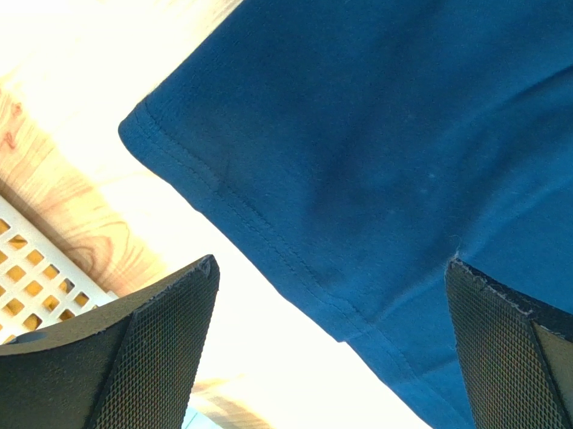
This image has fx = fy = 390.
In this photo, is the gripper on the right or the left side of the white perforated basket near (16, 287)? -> right
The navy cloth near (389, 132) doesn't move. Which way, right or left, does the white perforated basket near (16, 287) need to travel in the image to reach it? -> right
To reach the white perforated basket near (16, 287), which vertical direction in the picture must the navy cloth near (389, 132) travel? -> down
